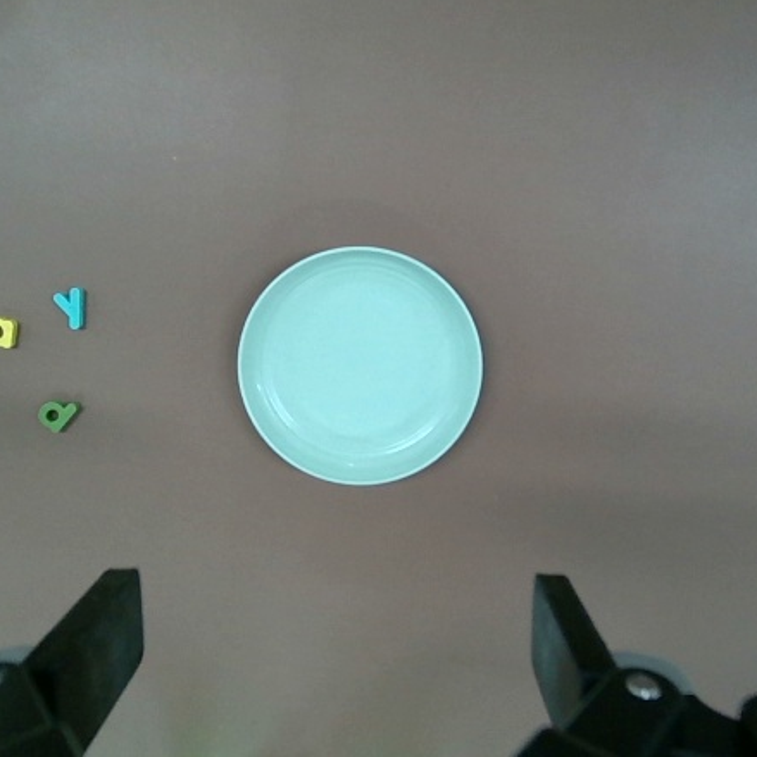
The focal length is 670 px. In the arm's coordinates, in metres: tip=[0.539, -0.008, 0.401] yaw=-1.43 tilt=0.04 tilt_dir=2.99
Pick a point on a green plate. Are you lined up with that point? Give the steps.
Green plate: pixel (362, 364)
Where the gripper would land: (375, 342)
Offset right in the picture ≈ -0.011 m
Offset up in the picture ≈ -0.020 m
Picture right, in the arm's axes = (cos(yaw), sin(yaw)) = (cos(-1.43), sin(-1.43)) = (0.140, -0.990)
Picture up, in the arm's axes = (-sin(yaw), cos(yaw)) = (0.990, 0.140)
Move = offset right * picture right + offset up * picture up = -0.011 * (0.140, -0.990) + (-0.020) * (0.990, 0.140) = (-0.021, 0.008) m
Target = tip + move = (0.539, -0.008) + (-0.021, 0.008) = (0.518, 0.000) m
Distance to move = sqrt((-0.021)^2 + 0.008^2) = 0.022 m
Lined up (within 0.02 m)? 0.022 >= 0.02, so no
